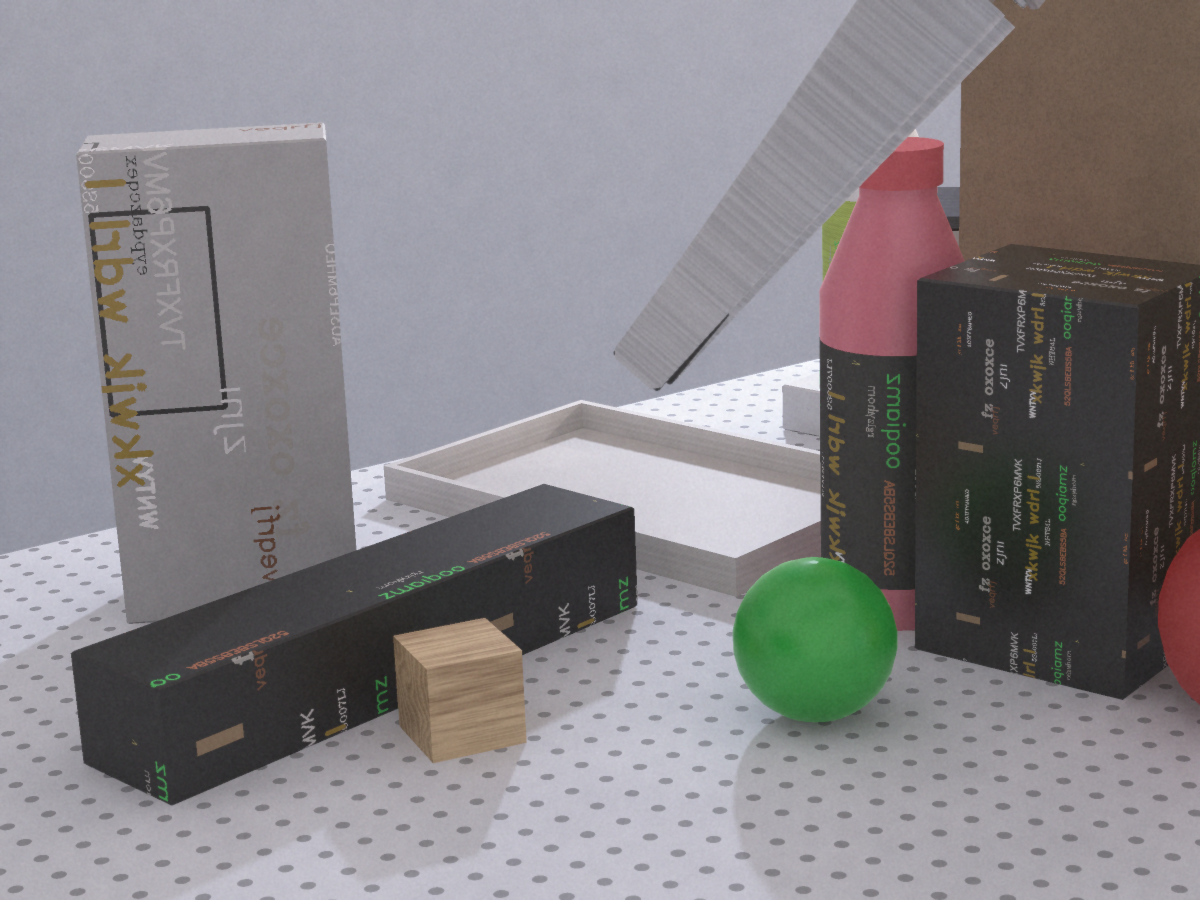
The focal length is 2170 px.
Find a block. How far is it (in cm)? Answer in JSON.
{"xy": [460, 689], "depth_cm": 65.5}
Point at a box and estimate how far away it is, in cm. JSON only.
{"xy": [1054, 460], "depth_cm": 67.6}
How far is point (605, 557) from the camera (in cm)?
75.7
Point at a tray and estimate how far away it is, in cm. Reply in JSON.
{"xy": [651, 465], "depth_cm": 92.4}
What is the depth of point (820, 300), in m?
0.736
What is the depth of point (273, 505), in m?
0.771
